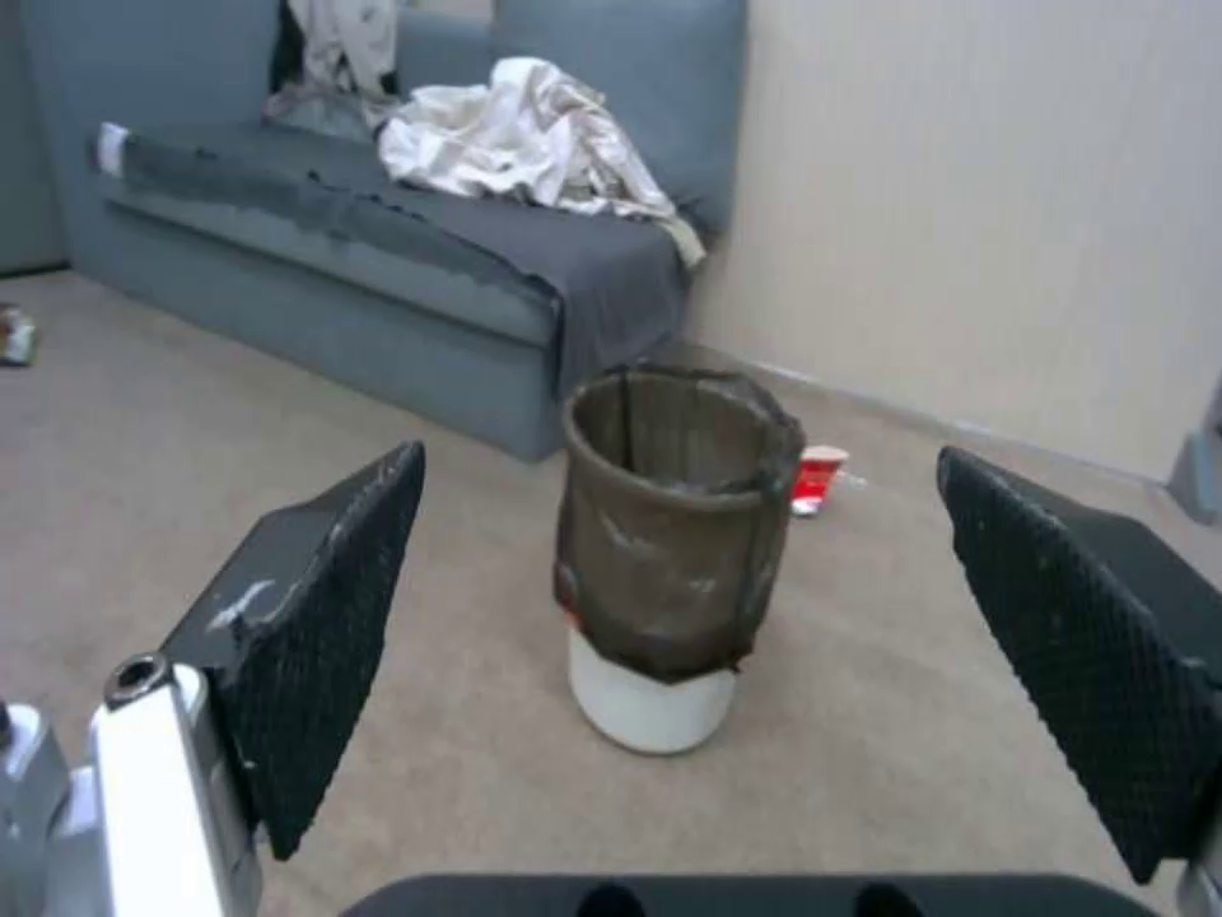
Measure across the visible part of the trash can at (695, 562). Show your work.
Physical size ≈ 22.2 cm
Edges: (557, 546), (777, 573)
Size in pixels = sqrt((777 - 557)^2 + (573 - 546)^2) = 222 px
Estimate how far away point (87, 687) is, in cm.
61.1
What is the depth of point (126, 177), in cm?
133.1
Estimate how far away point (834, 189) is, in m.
1.474
